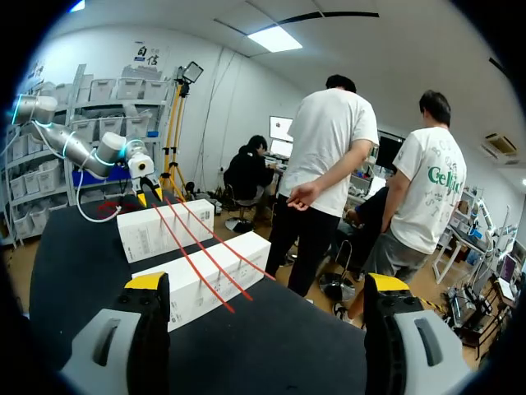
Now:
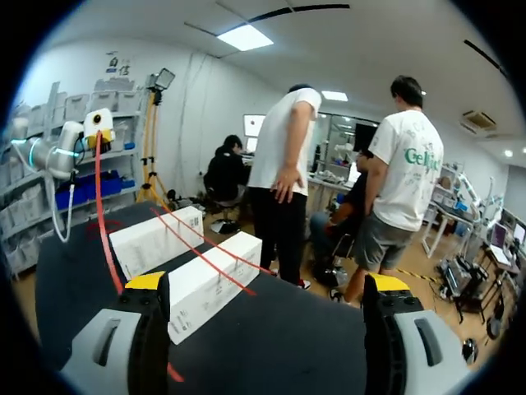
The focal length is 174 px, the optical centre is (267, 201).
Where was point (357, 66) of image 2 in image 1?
[386, 78]
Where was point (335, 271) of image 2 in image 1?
[343, 285]
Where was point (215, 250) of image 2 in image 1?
[220, 246]
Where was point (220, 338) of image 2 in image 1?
[210, 337]
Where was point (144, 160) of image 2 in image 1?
[166, 149]
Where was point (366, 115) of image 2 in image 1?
[391, 129]
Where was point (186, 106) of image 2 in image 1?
[214, 102]
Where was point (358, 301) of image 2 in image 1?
[360, 318]
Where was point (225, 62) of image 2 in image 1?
[254, 61]
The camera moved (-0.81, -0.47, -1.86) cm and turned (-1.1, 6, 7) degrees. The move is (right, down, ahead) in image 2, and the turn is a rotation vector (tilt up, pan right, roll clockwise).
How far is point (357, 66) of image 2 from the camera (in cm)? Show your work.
In image 1: (386, 78)
Lens distortion: too large to triangulate
Depth by eye ≈ 193.2 cm
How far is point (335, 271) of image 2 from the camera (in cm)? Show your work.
In image 1: (343, 285)
Lens distortion: too large to triangulate
Depth by eye ≈ 143.0 cm
